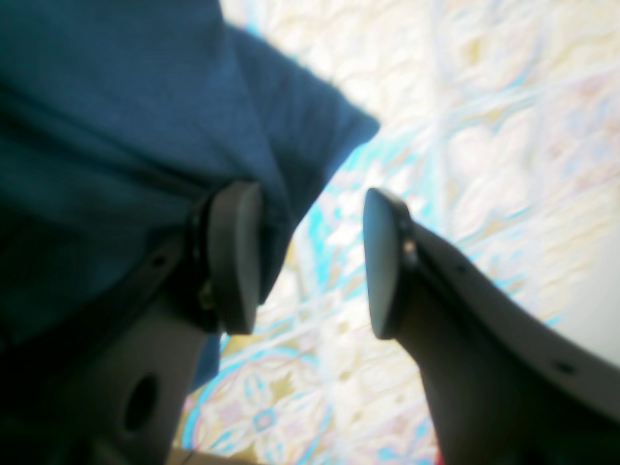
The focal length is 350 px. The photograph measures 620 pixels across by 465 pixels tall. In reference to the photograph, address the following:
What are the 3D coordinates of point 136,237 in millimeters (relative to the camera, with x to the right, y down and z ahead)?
(-70, 2, 142)

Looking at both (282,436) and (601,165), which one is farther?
(601,165)

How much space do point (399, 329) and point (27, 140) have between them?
142 mm

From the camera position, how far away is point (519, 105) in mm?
227

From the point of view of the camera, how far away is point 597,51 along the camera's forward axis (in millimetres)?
244

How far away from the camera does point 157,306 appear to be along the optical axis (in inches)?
2.86

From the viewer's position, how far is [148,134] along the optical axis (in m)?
0.138

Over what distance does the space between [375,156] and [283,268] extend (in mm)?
80

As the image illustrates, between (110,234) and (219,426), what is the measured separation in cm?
12.3

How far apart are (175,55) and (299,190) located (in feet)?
0.245

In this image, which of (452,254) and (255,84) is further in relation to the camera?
(255,84)

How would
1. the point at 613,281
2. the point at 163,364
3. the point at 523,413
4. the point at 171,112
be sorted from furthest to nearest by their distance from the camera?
the point at 613,281
the point at 171,112
the point at 163,364
the point at 523,413

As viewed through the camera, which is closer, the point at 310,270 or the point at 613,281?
the point at 310,270

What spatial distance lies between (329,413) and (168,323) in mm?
178

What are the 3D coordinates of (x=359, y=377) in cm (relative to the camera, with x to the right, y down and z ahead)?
(3.1, 9.3, 22.6)

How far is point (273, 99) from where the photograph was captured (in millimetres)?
151

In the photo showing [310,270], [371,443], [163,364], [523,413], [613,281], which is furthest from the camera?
[613,281]

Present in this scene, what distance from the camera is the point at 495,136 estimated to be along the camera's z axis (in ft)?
0.738

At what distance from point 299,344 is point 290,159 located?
0.351 feet

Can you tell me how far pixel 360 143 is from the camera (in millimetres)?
190

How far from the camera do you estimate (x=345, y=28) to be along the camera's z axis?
0.175 metres

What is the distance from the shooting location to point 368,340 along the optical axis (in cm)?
22.3

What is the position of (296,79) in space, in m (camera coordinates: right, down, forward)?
(-0.006, -0.069, 0.160)
